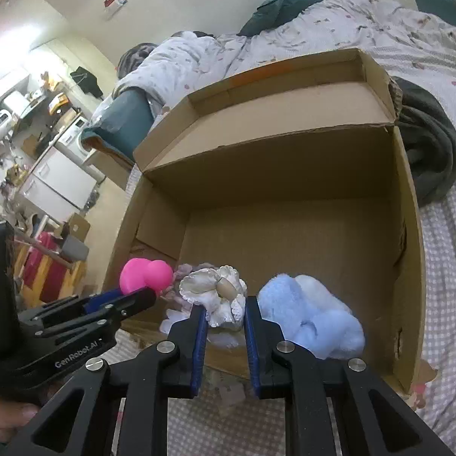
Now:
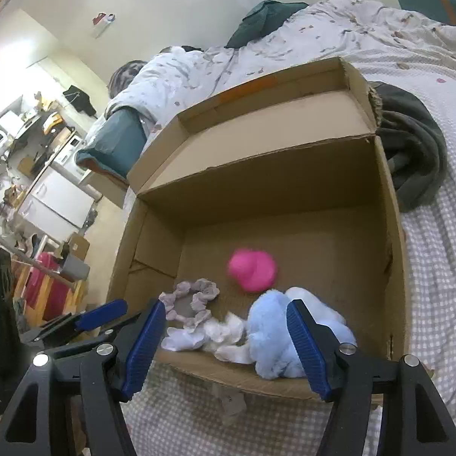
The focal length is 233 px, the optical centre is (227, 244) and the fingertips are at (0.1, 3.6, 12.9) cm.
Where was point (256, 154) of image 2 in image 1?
[269, 135]
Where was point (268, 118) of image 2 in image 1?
[281, 103]
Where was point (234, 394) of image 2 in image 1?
[232, 383]
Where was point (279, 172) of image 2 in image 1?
[292, 155]
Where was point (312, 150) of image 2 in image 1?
[328, 135]
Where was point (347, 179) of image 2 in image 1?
[362, 167]
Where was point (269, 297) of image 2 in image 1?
[279, 281]
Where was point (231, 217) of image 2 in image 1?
[238, 200]
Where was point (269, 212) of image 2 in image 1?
[277, 197]
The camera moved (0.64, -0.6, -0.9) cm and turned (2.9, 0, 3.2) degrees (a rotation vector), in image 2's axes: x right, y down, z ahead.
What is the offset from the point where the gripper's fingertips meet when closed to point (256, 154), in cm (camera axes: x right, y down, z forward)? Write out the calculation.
Same point in image 1: (269, 135)
Lens distortion: too large to triangulate
Depth ≈ 19.6 cm
Right of the camera ≈ 2.6 cm
Down from the camera ≈ -8.0 cm
Offset = (right, down, depth) - fingertips = (2.6, -8.0, 19.6) - (0.1, 3.6, 12.9) = (2.5, -11.6, 6.7) cm
Is that point where the fingertips would close? no
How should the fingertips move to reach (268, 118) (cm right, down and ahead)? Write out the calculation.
Same point in image 1: (281, 103)
Lens distortion: too large to triangulate
Depth ≈ 26.0 cm
Right of the camera ≈ 5.2 cm
Down from the camera ≈ -15.9 cm
Offset = (right, down, depth) - fingertips = (5.2, -15.9, 26.0) - (0.1, 3.6, 12.9) = (5.1, -19.5, 13.1) cm
Is that point where the fingertips would close? no
